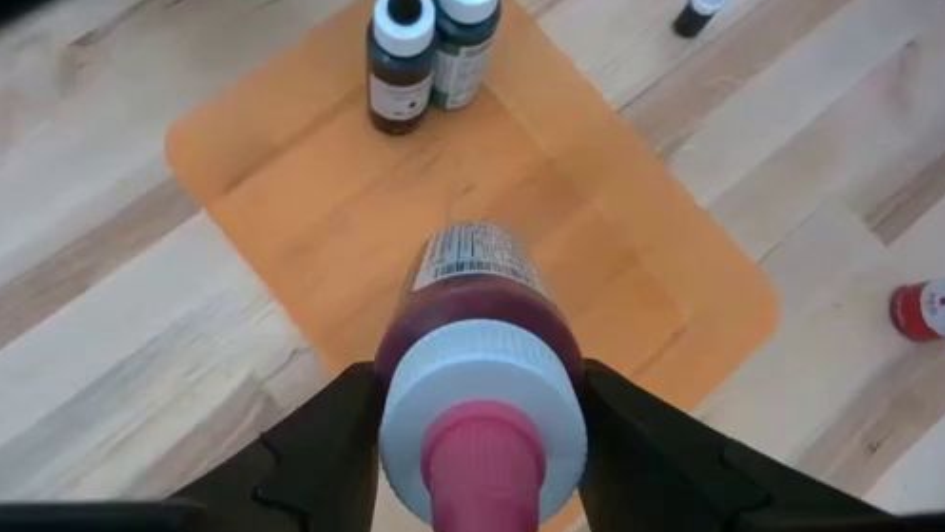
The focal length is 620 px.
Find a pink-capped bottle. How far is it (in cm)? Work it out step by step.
Location: (478, 361)
Endpoints: (384, 423), (581, 412)
Apparent size = sqrt((581 - 384)**2 + (423 - 412)**2) = 197 px
Real size ~ 2.6 cm
Depth = focal length * real size / apparent size = 620 * 2.6 / 197 = 8.2 cm
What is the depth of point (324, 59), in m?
0.369
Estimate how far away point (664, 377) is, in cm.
34.7
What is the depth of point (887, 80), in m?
0.395
